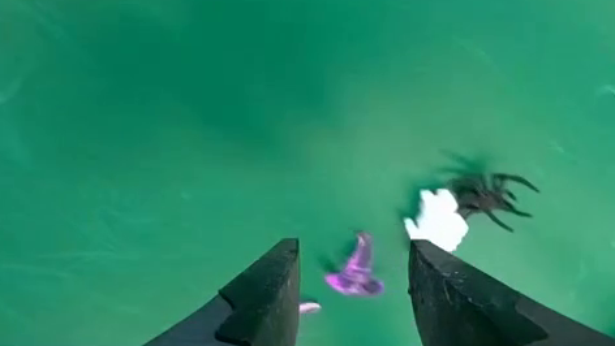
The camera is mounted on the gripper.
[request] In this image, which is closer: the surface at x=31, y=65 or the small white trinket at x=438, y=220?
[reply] The surface at x=31, y=65
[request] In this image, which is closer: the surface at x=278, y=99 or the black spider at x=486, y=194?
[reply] The surface at x=278, y=99
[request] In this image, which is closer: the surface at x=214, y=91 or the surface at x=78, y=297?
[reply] The surface at x=214, y=91
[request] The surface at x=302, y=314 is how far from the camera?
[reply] 17.5 cm
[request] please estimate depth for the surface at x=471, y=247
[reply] 17.1 cm
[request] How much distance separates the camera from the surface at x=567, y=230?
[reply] 17.6 cm
